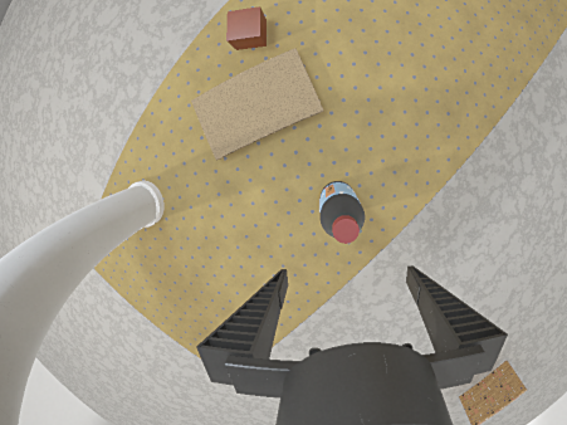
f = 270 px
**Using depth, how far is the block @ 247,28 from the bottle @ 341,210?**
304 mm

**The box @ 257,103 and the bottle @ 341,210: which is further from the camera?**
the box

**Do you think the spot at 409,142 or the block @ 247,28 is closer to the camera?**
the block @ 247,28

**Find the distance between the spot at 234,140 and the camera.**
421 mm

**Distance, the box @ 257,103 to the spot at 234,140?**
69 mm

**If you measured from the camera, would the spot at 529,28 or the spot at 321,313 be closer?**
the spot at 529,28

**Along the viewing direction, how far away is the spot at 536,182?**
962 mm

